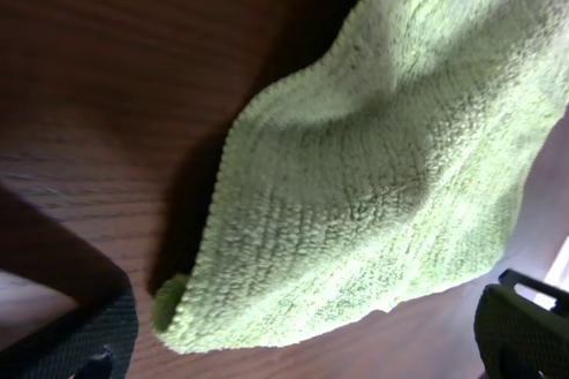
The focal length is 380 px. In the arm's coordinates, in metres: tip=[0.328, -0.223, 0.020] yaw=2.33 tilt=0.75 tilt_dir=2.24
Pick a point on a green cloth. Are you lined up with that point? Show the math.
Green cloth: at (381, 148)
Spot straight below the gripper: (264, 277)
Error right in the picture ≈ 0.050 m
Error up in the picture ≈ 0.023 m
Picture right, in the arm's axes = (cos(yaw), sin(yaw)) = (cos(2.33), sin(2.33)) = (-0.688, 0.725)
Picture up, in the arm's axes = (-sin(yaw), cos(yaw)) = (-0.725, -0.688)
Move = error right · picture right + error up · picture up = 0.050 · (-0.688, 0.725) + 0.023 · (-0.725, -0.688) = (-0.051, 0.020) m
Target = tip + move = (0.328, -0.223) + (-0.051, 0.020) = (0.277, -0.203) m
Distance to move = √((-0.051)² + 0.020²) = 0.055 m
Lined up (within 0.02 m)? 0.055 ≥ 0.02, so no
